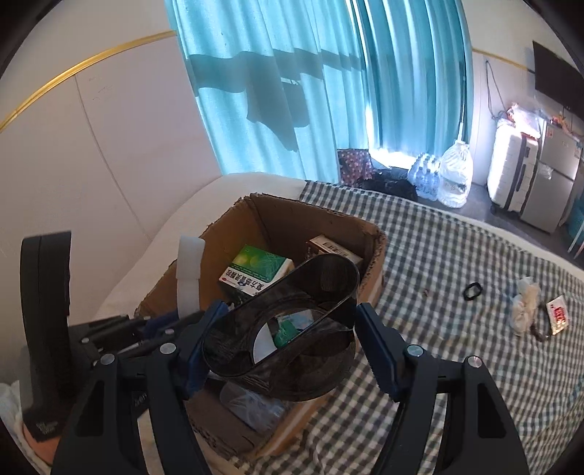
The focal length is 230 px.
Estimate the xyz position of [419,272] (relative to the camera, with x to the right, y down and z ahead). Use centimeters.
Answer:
(21.6, 4.7, 33.8)

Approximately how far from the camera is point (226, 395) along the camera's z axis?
24.9 centimetres

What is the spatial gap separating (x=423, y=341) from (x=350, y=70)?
181.9cm

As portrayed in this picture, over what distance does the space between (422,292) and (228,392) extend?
0.33m

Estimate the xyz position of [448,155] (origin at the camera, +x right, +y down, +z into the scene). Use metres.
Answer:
(1.030, -0.595, 1.144)

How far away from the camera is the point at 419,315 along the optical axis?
0.964 ft

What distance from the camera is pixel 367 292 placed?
21.2cm

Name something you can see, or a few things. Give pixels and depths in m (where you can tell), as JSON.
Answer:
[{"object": "black ring", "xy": [472, 291]}, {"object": "checked cloth", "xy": [456, 255], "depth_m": 0.332}, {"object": "dark plastic cup", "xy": [292, 335]}, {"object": "red-and-white sachet", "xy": [558, 314]}, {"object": "white wad", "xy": [524, 307]}]

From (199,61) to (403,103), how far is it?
1684 mm

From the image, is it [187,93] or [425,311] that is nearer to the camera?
[425,311]

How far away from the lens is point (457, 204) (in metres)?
1.23

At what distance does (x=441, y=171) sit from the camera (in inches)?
48.01

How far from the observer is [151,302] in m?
0.25

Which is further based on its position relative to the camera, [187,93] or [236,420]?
[187,93]

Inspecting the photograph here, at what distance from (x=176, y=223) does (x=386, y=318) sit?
58.8 cm

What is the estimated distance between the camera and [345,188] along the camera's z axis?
50.6 cm

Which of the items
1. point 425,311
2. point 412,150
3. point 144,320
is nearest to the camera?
point 144,320

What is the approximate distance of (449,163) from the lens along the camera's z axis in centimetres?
114.4
